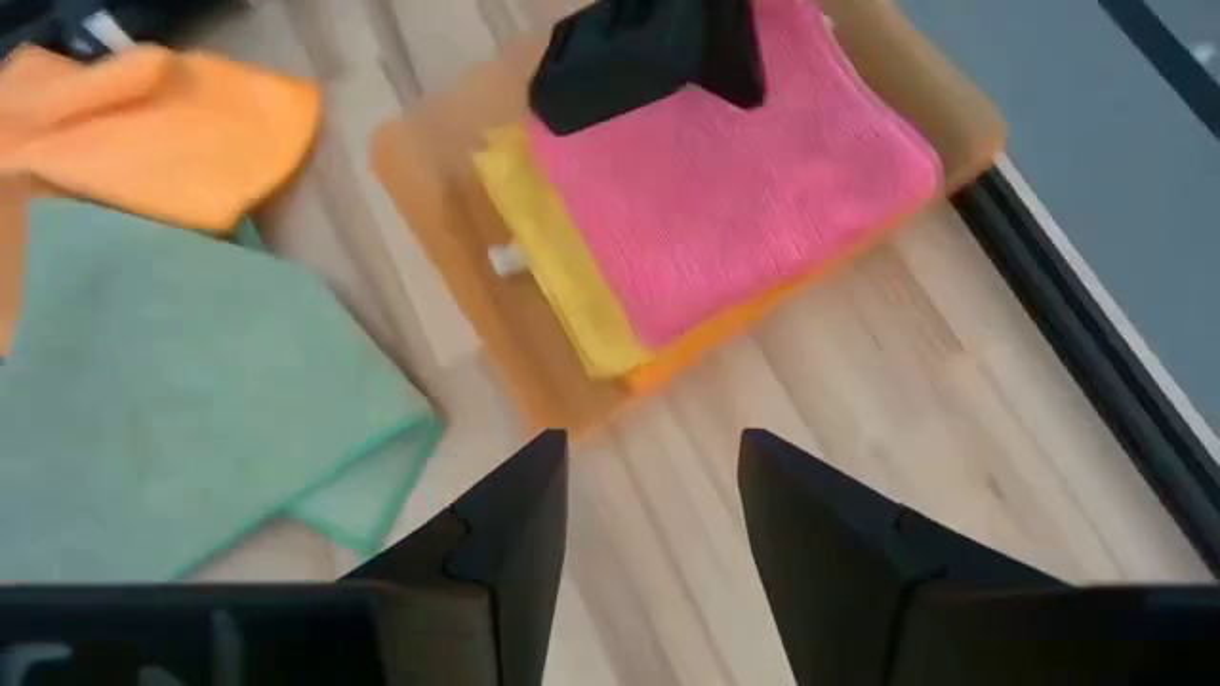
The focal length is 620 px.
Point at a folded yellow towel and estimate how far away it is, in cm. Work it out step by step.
Pixel: (553, 258)
Opposite edges: (527, 271), (582, 240)
Apparent size = √((582 − 527)² + (271 − 240)²) = 63 px
Actual size ≈ 3.4 cm
Distance = focal length × actual size ÷ apparent size = 620 × 3.4 ÷ 63 = 33.5 cm
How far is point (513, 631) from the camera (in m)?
0.07
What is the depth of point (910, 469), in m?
0.31
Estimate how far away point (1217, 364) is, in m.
0.29
